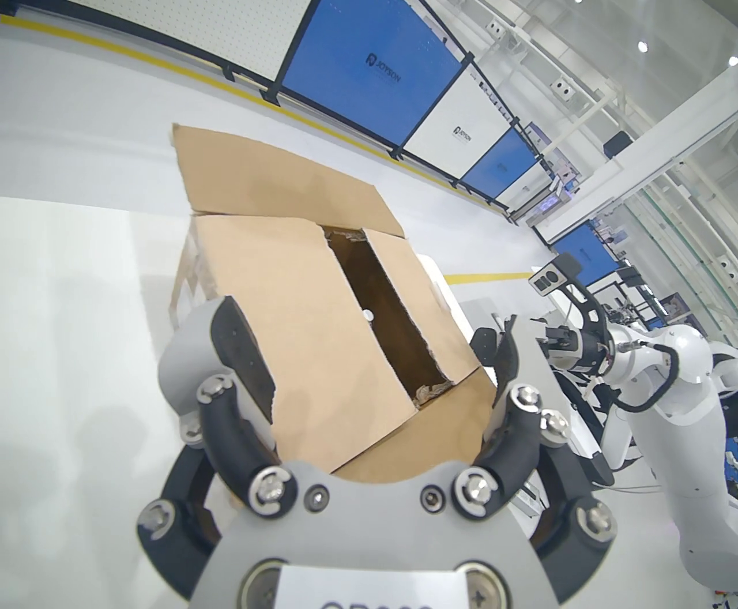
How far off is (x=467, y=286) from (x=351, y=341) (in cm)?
239.0

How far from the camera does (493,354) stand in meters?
0.403

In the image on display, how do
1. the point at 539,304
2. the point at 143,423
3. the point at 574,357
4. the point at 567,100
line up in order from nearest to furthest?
the point at 143,423
the point at 574,357
the point at 539,304
the point at 567,100

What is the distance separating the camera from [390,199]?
94.88 inches

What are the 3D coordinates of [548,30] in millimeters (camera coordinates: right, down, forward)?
(3527, -5603, 5057)

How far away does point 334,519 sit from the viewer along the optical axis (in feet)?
0.183

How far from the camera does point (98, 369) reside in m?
0.260

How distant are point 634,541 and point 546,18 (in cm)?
835.7

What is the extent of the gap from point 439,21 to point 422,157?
1.296 metres

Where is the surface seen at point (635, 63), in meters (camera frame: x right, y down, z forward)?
(4.840, -4.498, 4.417)

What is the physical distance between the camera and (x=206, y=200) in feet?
0.794

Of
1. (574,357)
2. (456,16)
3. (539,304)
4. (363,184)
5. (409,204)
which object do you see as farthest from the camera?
(456,16)

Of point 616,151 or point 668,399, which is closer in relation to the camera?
point 668,399

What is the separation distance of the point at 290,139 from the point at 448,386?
6.955 feet

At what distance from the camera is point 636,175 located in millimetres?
4688

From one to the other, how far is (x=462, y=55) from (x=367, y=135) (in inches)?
40.76

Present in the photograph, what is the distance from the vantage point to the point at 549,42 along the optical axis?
5160mm

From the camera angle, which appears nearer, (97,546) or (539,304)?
(97,546)

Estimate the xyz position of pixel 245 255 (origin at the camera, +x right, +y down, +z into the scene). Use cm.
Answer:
(-11.1, -4.3, 23.4)

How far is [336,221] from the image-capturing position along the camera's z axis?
13.87 inches

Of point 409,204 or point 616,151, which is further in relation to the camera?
point 616,151

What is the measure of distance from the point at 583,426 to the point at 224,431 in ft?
6.845

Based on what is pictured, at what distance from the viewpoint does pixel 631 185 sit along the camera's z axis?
15.706ft
